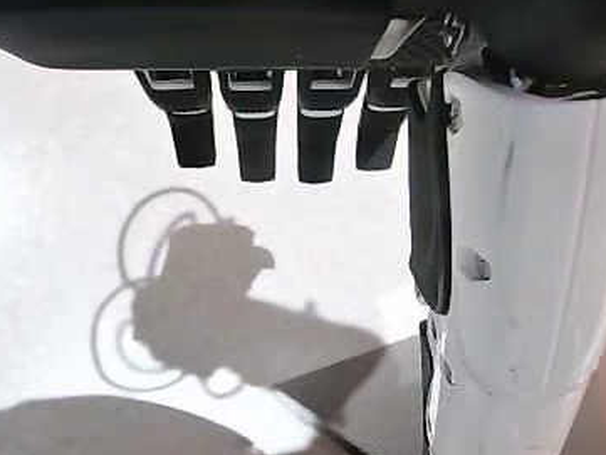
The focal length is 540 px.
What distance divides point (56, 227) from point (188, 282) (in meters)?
0.126

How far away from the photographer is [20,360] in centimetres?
44.2

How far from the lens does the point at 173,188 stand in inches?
19.80

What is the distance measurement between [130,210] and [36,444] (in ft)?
0.668

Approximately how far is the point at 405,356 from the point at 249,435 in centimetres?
15.4

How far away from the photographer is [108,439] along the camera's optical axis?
44.1 cm

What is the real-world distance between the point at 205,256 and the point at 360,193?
0.537 ft

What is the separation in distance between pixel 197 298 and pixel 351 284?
0.144 meters

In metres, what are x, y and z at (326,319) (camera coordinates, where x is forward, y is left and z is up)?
(0.500, -0.021, -0.085)

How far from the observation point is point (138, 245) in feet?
1.586

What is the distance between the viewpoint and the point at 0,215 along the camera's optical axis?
46.7 cm

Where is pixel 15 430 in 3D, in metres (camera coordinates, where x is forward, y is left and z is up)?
(0.429, 0.228, -0.161)

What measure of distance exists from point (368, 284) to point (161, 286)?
0.191 meters

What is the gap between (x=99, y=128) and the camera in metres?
0.504

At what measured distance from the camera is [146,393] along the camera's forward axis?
1.492 feet

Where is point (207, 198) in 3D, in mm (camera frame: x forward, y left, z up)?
(507, 91, 27)

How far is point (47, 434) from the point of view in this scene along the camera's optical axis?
0.433 meters

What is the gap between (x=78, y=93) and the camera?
50.9 centimetres
